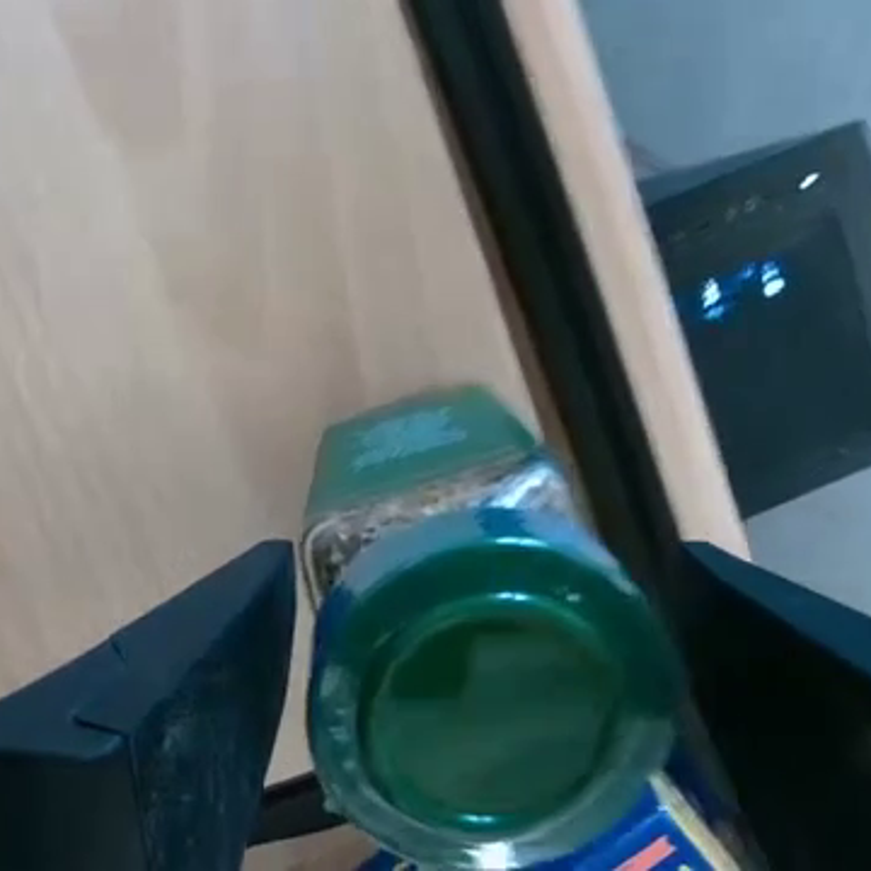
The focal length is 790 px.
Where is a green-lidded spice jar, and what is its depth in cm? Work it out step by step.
Location: (492, 681)
Opposite edges: (316, 635), (657, 620)
Size in the image = √((657 - 316)² + (635 - 620)²) = 341 px
Actual size ≈ 3.9 cm
Distance from the camera = focal length × actual size / size in the image = 790 × 3.9 / 341 = 9.0 cm
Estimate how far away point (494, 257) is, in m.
0.187
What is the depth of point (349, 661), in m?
0.087
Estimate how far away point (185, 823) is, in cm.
6.9
